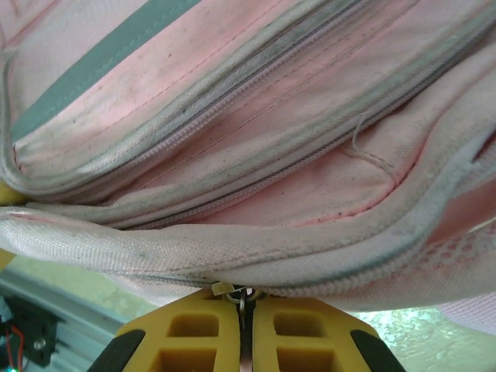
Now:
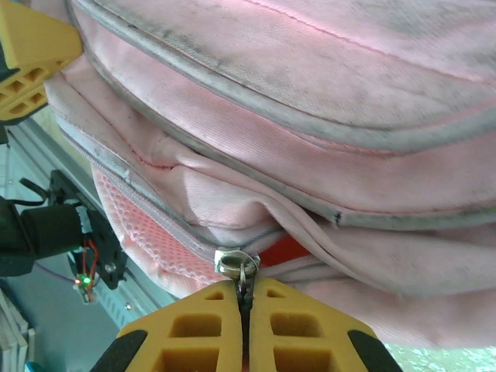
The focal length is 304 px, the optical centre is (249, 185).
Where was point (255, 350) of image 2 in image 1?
on the gripper
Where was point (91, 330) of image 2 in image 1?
out of view
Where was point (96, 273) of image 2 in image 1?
[24, 358]
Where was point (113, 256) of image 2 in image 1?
[41, 331]
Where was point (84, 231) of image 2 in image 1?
[4, 320]
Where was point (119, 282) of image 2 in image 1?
[52, 356]
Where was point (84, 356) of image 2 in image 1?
out of view
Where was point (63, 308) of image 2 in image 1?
out of view
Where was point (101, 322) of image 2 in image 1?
out of view
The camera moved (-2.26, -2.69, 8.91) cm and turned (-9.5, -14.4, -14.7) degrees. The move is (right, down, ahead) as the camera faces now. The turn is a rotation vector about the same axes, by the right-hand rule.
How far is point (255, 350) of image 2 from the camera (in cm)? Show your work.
Match in image 1: it moves with the camera, so can't triangulate
Estimated depth ~ 5.8 cm
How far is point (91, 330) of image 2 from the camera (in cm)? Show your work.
Match in image 1: out of view, so can't triangulate
Estimated depth ~ 44.9 cm
